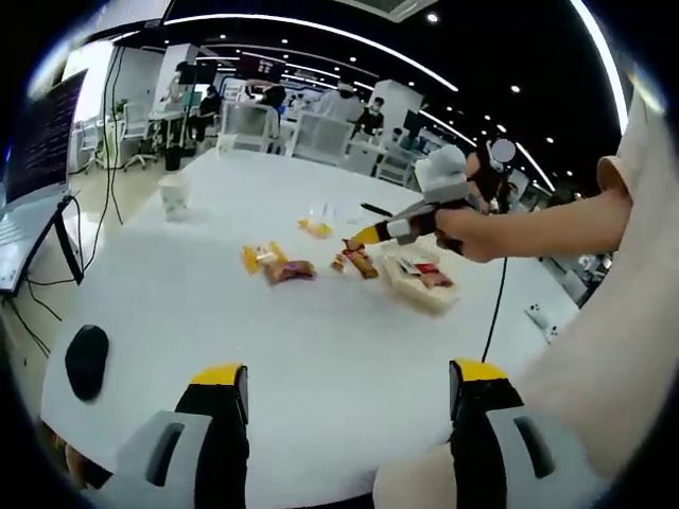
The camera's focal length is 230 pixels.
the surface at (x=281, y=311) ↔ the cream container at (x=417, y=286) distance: 28.4 cm.
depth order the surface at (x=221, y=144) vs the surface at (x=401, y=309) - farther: The surface at (x=221, y=144).
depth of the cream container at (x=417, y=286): 45.4 cm.
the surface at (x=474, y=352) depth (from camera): 35.7 cm.
